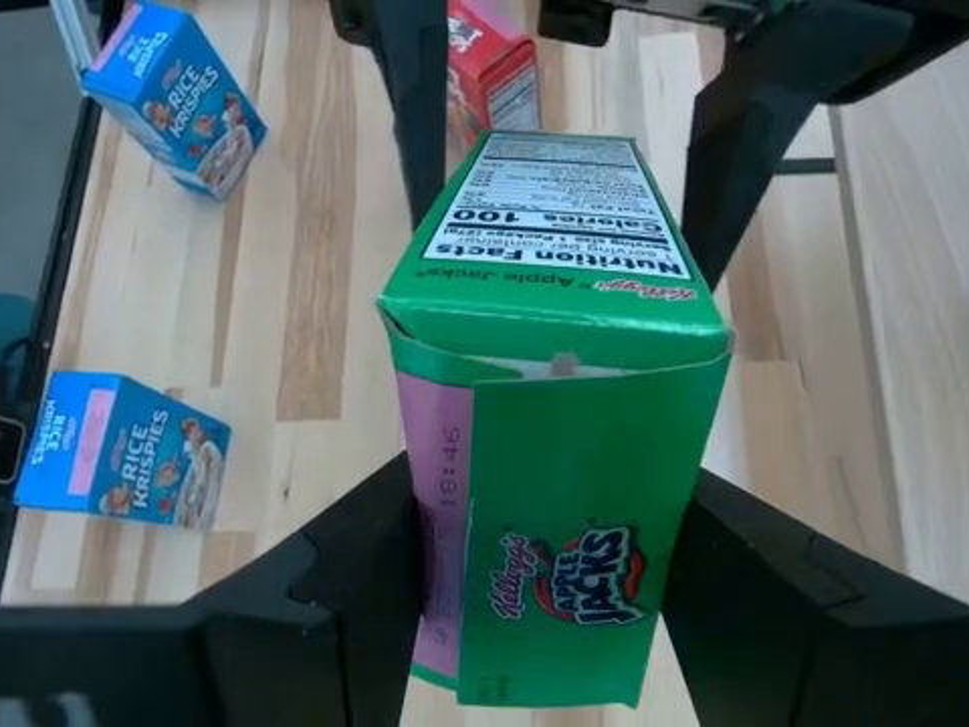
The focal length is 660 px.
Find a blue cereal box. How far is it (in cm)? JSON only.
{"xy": [126, 457], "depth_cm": 35.3}
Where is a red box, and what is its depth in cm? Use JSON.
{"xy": [493, 79], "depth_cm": 37.6}
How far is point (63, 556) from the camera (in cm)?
44.8
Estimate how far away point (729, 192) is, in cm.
16.8
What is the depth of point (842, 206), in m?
0.298
